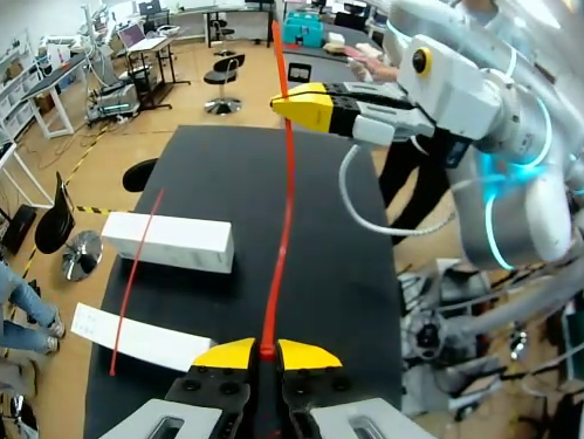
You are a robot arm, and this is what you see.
Input: Does the camera see the black table at (348, 262) from a shorter distance than pixel (405, 354)?
a. Yes
b. No
Output: a
Input: Compare the depth of pixel (444, 66) and pixel (158, 300). Which is farther?
a. pixel (444, 66)
b. pixel (158, 300)
Output: b
Input: The black table at (348, 262) from pixel (444, 66), distance?
a. 49.2 centimeters
b. 34.0 centimeters
Output: a
Input: what is distance of pixel (301, 172) to the camera
a. 315.1 centimeters
b. 34.3 centimeters
c. 71.8 centimeters
d. 150.4 centimeters
Output: c
Input: Is pixel (276, 256) less than 110 centimeters out from the lens?
a. No
b. Yes
Output: b
Input: Distance, pixel (158, 300) to pixel (112, 232)?
a. 8.1 centimeters
b. 17.6 centimeters
c. 38.3 centimeters
d. 3.7 centimeters
Output: b
Input: Estimate, in the real 3D scene, the distance from pixel (301, 172) to pixel (405, 354).
a. 108.3 centimeters
b. 64.1 centimeters
Output: a
Input: distance from pixel (276, 256) to pixel (387, 253)?
a. 42.6 centimeters
b. 13.1 centimeters
c. 19.4 centimeters
d. 28.7 centimeters
Output: d
